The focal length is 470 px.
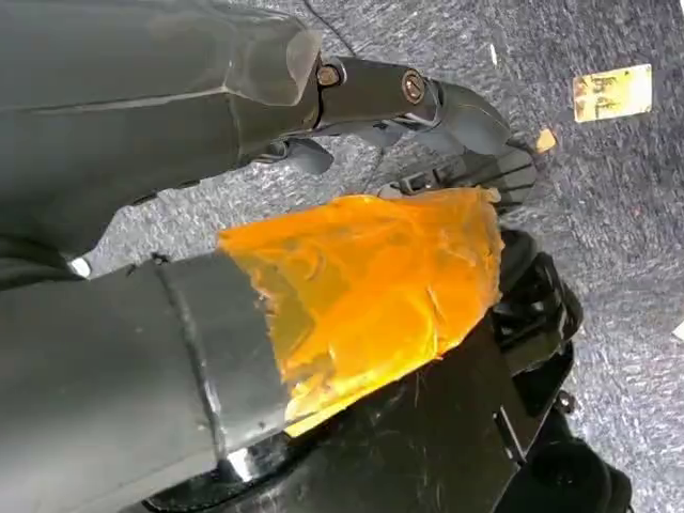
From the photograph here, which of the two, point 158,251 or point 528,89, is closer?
point 528,89

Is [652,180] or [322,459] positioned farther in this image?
[652,180]

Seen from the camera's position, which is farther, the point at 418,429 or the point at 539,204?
the point at 539,204

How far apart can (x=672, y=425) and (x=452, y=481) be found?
29.88 inches

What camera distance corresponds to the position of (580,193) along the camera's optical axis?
0.626 meters

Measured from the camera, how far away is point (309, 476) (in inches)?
6.41

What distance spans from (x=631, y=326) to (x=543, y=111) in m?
0.359

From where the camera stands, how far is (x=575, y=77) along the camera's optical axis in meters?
0.572

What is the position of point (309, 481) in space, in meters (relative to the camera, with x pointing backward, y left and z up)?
(-0.163, 0.011, -0.079)

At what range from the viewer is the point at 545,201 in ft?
2.127

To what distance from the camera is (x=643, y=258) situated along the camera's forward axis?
2.067ft

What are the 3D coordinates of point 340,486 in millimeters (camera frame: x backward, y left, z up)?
(-168, 0, -83)

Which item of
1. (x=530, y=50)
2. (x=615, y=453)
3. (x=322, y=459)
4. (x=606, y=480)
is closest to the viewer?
(x=322, y=459)

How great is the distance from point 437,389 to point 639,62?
0.553m

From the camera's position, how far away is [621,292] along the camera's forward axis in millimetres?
663

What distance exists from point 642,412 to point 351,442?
783 millimetres

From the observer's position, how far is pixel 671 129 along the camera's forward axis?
55.3 centimetres

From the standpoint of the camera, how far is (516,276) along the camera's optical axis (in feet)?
0.819

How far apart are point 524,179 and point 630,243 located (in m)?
0.179

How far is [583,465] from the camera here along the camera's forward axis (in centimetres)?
34.4

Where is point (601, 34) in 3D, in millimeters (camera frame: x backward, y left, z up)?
(-543, -318, 273)

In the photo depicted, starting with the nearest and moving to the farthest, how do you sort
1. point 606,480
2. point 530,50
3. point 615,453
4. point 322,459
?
1. point 322,459
2. point 606,480
3. point 530,50
4. point 615,453

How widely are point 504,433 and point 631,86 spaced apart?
0.525 meters
